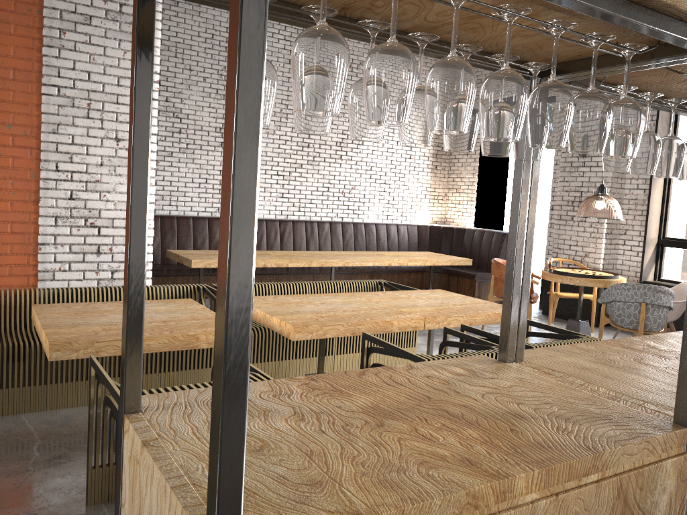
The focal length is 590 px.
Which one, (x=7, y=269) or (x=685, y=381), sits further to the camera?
(x=7, y=269)

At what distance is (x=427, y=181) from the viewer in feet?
35.6

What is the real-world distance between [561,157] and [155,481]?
8.42 m

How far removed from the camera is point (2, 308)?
166 inches

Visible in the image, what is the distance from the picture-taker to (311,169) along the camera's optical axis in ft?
31.5

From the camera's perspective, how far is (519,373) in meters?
1.81

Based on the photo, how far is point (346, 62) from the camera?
0.99 metres

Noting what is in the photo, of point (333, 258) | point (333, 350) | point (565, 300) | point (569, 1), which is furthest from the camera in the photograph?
point (565, 300)

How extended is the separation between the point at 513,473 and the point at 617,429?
411mm

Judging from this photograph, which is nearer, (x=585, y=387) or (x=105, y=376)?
(x=585, y=387)

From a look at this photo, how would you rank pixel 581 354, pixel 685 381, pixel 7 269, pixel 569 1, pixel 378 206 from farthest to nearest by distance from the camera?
pixel 378 206 → pixel 7 269 → pixel 581 354 → pixel 685 381 → pixel 569 1

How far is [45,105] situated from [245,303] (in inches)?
168

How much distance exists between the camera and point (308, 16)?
1380mm

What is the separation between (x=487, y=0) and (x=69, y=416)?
12.3ft

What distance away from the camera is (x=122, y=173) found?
15.3 ft

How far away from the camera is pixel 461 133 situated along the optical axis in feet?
3.92

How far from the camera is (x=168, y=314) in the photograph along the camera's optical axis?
3.64 m

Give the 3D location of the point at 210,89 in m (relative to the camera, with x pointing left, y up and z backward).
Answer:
(1.91, 2.25, -8.59)

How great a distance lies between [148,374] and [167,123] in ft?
16.2

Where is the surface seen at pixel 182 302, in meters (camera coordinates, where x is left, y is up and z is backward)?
(1.09, -0.39, -4.03)

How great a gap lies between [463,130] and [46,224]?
161 inches

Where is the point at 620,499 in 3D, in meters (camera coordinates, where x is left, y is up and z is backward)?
(-0.60, -0.55, -1.29)

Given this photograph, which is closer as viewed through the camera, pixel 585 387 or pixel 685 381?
pixel 685 381
